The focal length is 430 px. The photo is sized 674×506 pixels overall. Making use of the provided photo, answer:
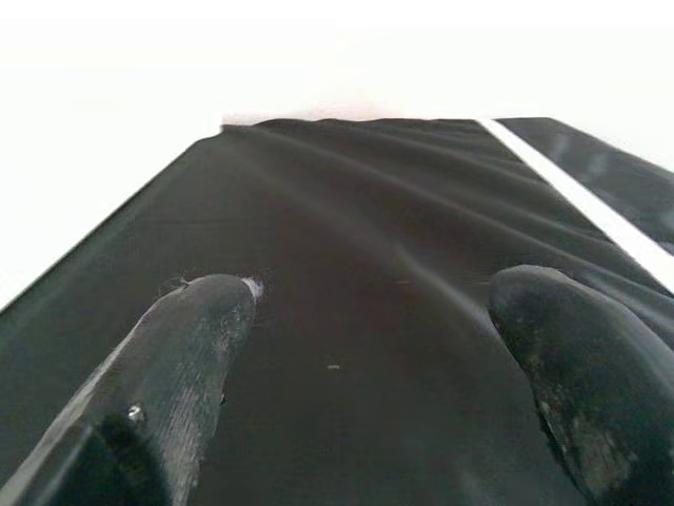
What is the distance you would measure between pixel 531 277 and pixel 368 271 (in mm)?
186

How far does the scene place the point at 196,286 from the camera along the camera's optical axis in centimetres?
8.5

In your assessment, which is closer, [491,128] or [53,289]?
[53,289]

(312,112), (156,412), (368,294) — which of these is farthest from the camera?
(312,112)

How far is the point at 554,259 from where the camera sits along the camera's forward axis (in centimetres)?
28.7

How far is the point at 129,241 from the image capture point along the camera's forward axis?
317 mm

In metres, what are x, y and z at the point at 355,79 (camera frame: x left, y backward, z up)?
(-0.023, -0.559, 0.221)

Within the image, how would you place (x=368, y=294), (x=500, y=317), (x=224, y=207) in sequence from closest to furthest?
(x=500, y=317)
(x=368, y=294)
(x=224, y=207)

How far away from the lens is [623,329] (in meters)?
0.07

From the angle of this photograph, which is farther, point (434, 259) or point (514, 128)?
point (514, 128)

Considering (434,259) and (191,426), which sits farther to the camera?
(434,259)

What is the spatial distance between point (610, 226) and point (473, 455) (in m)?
0.27

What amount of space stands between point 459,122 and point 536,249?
1.048 feet

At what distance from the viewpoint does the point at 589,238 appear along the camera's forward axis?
1.047 feet

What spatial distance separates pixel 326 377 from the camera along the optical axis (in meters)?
0.18

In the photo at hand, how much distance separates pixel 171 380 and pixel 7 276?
0.864 ft

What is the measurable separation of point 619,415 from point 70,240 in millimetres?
339

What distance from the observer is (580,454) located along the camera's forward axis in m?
0.07

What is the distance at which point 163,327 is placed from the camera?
70mm

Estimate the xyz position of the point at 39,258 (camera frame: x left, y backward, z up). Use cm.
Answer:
(19.7, -28.0, -0.7)

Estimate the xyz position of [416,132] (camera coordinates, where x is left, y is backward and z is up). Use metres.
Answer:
(-0.101, -0.550, 0.149)

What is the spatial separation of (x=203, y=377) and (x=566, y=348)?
62 millimetres

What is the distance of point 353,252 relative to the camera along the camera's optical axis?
0.979 feet
